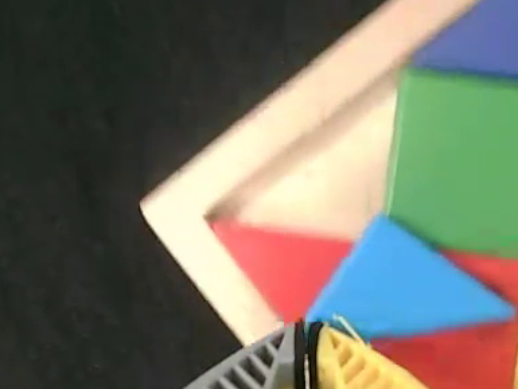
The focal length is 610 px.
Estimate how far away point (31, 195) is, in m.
0.141
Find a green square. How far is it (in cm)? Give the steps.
Position in the image: (475, 164)
Endpoints: (464, 250), (487, 78)
Span in pixels = √((487 − 464)² + (250 − 78)²) = 174 px
Real span ≈ 3.7 cm
Distance = focal length × real span ÷ span in pixels = 610 × 3.7 ÷ 174 = 13.0 cm
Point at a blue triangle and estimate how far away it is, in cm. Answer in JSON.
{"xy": [405, 287], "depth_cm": 12.8}
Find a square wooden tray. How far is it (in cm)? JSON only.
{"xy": [176, 220], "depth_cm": 13.5}
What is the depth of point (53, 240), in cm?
14.2
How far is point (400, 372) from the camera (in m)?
0.111
